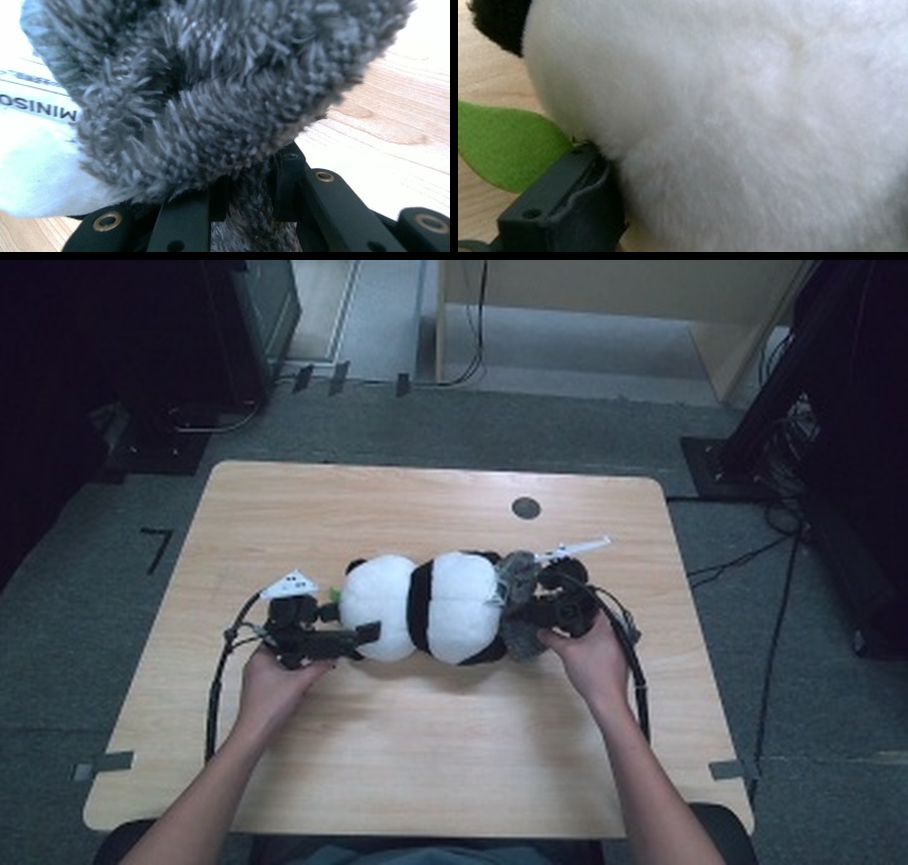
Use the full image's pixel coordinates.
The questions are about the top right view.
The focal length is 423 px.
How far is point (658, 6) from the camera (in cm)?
7.8
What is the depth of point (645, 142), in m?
0.084
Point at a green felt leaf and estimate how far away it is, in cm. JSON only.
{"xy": [503, 140], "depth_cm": 10.6}
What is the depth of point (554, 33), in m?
0.088
